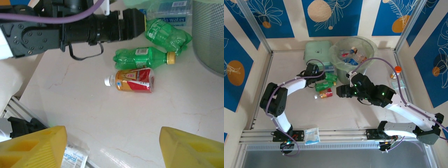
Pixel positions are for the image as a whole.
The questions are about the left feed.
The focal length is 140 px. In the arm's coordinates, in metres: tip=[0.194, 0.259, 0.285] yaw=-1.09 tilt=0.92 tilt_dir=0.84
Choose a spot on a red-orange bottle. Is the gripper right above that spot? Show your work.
Red-orange bottle: at (134, 80)
Spot straight below the gripper: (161, 136)
Offset right in the picture ≈ -0.040 m
Offset up in the picture ≈ 0.127 m
Picture right, in the arm's axes = (cos(yaw), sin(yaw)) = (cos(-1.09), sin(-1.09)) = (0.462, -0.887)
Picture up, in the arm's axes = (-sin(yaw), cos(yaw)) = (0.887, 0.462)
Move = offset right × picture right + offset up × picture up = -0.040 × (0.462, -0.887) + 0.127 × (0.887, 0.462) = (0.094, 0.094) m
Target = tip + move = (0.194, 0.259) + (0.094, 0.094) = (0.288, 0.353) m
Length of the move = √(0.094² + 0.094²) = 0.133 m
Lined up (within 0.02 m)? 0.133 ≥ 0.02, so no
